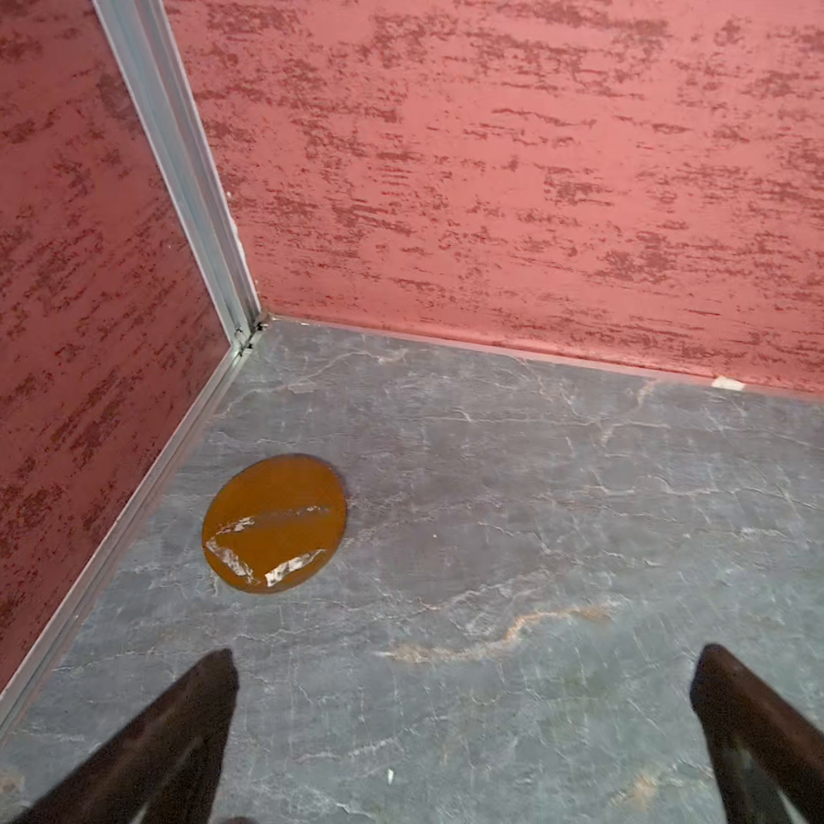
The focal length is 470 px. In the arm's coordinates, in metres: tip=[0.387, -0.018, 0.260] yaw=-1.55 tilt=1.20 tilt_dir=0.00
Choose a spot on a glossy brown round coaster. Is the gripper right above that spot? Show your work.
Glossy brown round coaster: pixel (274, 522)
Where the gripper would land: (439, 796)
Offset right in the picture ≈ -0.136 m
Offset up in the picture ≈ 0.162 m
Picture right, in the arm's axes = (cos(yaw), sin(yaw)) = (cos(-1.55), sin(-1.55)) = (0.021, -1.000)
Picture up, in the arm's axes = (-sin(yaw), cos(yaw)) = (1.000, 0.021)
Move = offset right * picture right + offset up * picture up = -0.136 * (0.021, -1.000) + 0.162 * (1.000, 0.021) = (0.159, 0.139) m
New position = tip + move = (0.387, -0.018) + (0.159, 0.139) = (0.546, 0.121) m
Distance to move = sqrt(0.159^2 + 0.139^2) = 0.211 m
Lined up (within 0.02 m)? 0.211 >= 0.02, so no
